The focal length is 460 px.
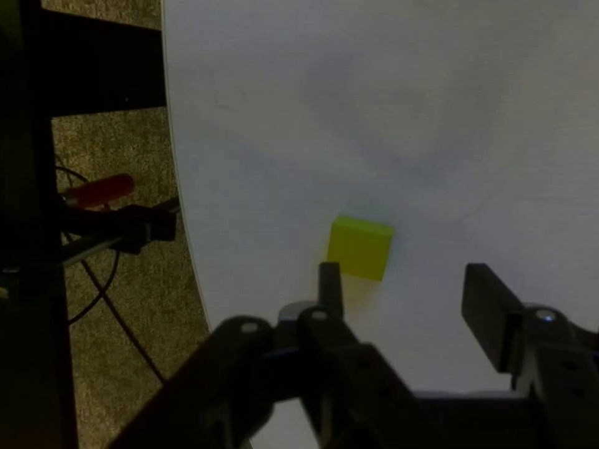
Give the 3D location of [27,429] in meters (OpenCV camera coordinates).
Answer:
(-0.203, 0.153, 0.351)

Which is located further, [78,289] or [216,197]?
[78,289]

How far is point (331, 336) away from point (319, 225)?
0.503 feet

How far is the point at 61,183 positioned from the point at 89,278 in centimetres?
27.2

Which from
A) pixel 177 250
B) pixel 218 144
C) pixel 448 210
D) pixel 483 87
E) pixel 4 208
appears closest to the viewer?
pixel 483 87

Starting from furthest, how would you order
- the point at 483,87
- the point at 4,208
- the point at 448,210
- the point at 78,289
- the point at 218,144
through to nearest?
the point at 78,289, the point at 4,208, the point at 218,144, the point at 448,210, the point at 483,87

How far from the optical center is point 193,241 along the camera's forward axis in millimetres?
287

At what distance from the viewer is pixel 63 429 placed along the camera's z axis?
1.129ft

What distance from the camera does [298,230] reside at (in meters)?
0.267

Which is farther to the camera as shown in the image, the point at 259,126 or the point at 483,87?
the point at 259,126

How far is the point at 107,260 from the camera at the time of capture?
4.106ft

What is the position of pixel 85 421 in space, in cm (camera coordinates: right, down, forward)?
(-67.2, 61.9, 146.9)

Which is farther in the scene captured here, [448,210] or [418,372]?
[418,372]

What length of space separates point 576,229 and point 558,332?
13.8cm

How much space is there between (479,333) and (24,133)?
0.844ft

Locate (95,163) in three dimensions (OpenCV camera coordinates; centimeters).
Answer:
(-50.5, -15.3, 116.3)

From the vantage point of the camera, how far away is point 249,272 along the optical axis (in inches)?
11.19

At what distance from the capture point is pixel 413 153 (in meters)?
0.237

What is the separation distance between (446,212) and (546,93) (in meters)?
0.074

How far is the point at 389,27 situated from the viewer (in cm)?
22.2

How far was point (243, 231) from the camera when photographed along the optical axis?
27.7 cm

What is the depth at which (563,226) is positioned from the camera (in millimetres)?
228
